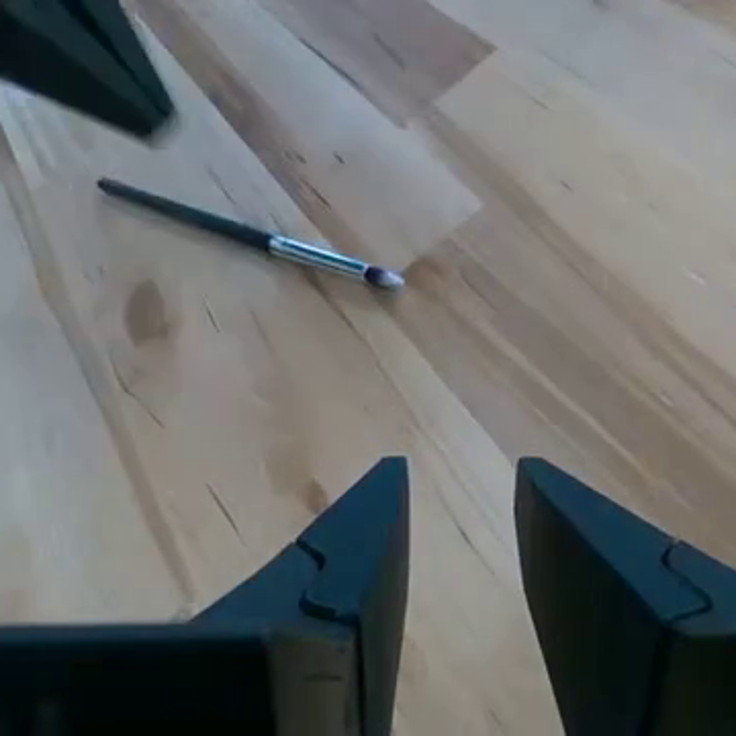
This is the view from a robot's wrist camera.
the loose makeup brush at (244, 230) left/right of gripper: left
the loose makeup brush at (244, 230) distance along gripper axis: 13.6 centimeters
